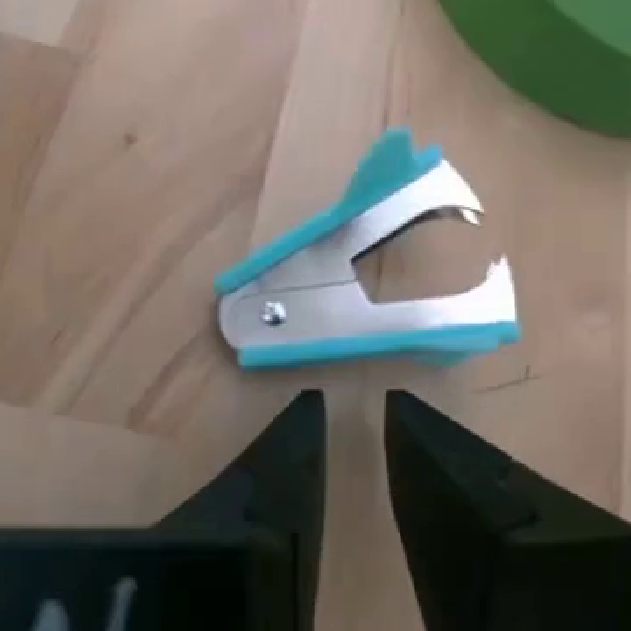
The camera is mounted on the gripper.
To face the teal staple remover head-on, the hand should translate 12 mm to the left and 18 mm up.
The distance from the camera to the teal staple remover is 112 mm.
